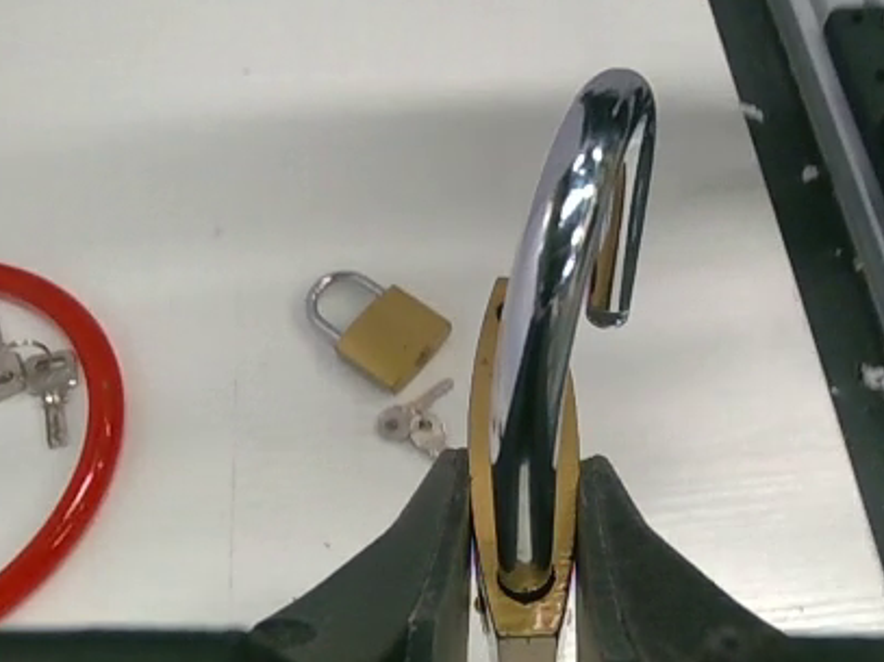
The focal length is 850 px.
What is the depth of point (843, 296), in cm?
38.9
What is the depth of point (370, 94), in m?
0.404
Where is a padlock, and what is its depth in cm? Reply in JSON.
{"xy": [398, 333], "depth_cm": 33.4}
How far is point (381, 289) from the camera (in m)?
0.350
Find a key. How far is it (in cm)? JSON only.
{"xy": [3, 370], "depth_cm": 32.6}
